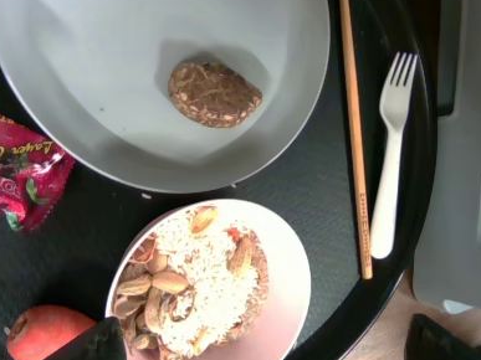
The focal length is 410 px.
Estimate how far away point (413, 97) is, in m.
0.317
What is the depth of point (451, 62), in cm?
32.0
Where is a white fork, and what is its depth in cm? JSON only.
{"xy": [395, 96], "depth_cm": 31.1}
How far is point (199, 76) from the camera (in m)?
0.222
